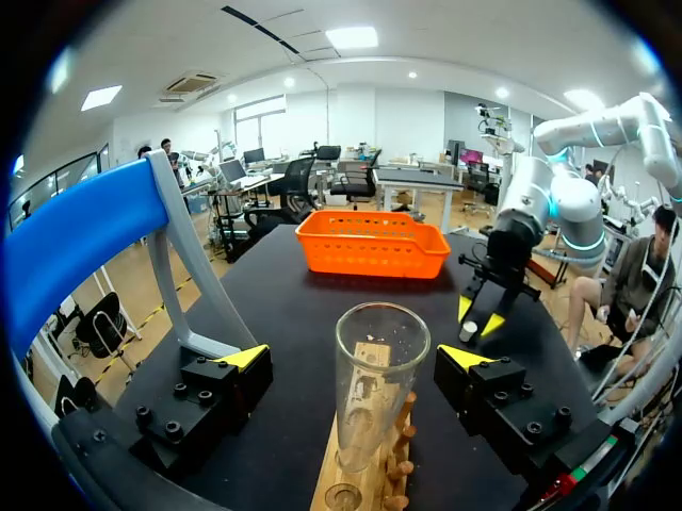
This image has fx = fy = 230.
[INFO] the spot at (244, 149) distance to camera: 495 centimetres.
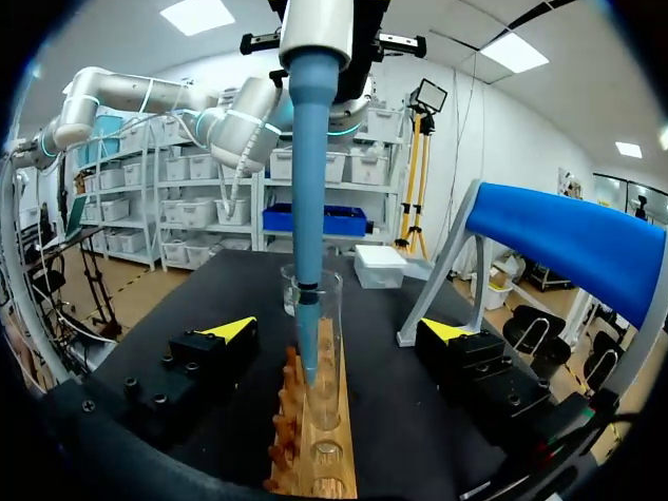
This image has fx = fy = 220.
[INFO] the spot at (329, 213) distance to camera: 213 centimetres.
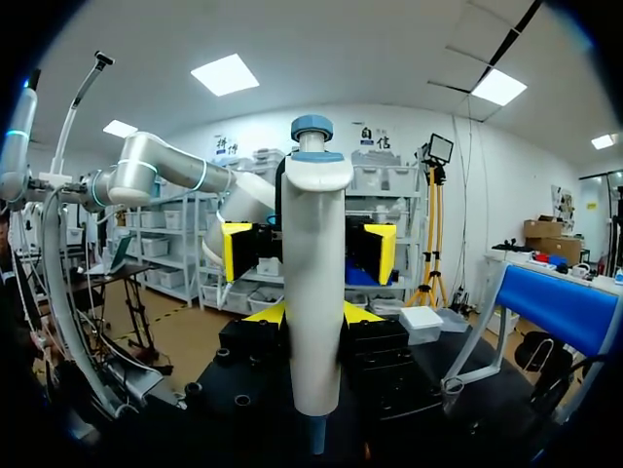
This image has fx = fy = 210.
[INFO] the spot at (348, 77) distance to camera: 176 centimetres.
